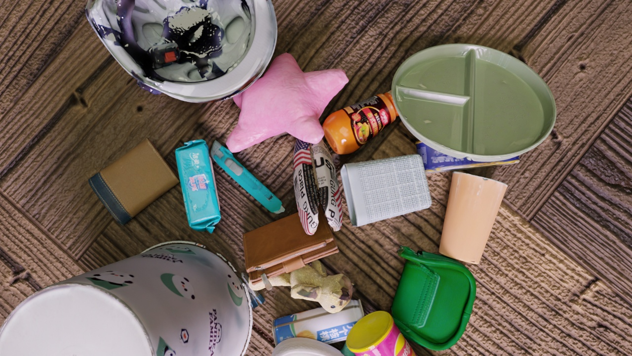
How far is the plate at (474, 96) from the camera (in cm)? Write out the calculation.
Endpoints: (393, 102), (555, 102)
Actual size ≈ 23.2 cm
Size in the image = 555 - 393 = 162 px
Focal length ≈ 450 px
Distance = focal length × actual size / size in the image = 450 × 23.2 / 162 = 64.4 cm
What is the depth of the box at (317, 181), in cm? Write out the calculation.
Endpoints: (297, 139), (313, 234)
Actual size ≈ 13.9 cm
Size in the image = √((313 - 297)² + (234 - 139)²) = 96 px
Distance = focal length × actual size / size in the image = 450 × 13.9 / 96 = 65.2 cm
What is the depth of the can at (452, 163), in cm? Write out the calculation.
Endpoints: (415, 145), (519, 161)
Actual size ≈ 15.6 cm
Size in the image = √((519 - 415)² + (161 - 145)²) = 105 px
Distance = focal length × actual size / size in the image = 450 × 15.6 / 105 = 66.9 cm
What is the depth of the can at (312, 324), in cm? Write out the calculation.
Endpoints: (273, 336), (364, 314)
Actual size ≈ 13.9 cm
Size in the image = √((364 - 273)² + (336 - 314)²) = 94 px
Distance = focal length × actual size / size in the image = 450 × 13.9 / 94 = 66.5 cm
